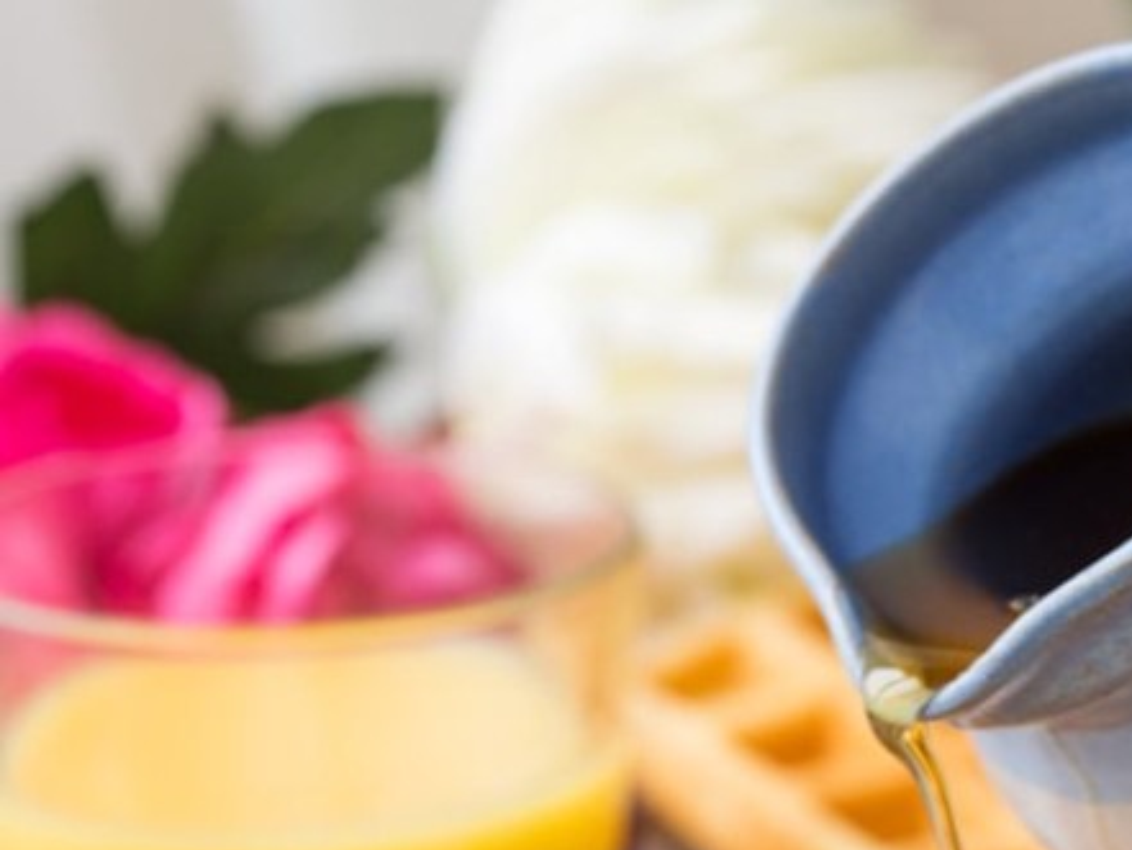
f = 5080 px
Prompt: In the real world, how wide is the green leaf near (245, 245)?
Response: 5.4 centimetres

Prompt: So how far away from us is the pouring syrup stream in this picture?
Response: 55.5 centimetres

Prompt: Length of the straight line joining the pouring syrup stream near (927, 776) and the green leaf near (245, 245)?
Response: 44.5 centimetres

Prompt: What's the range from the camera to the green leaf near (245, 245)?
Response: 96.7 centimetres

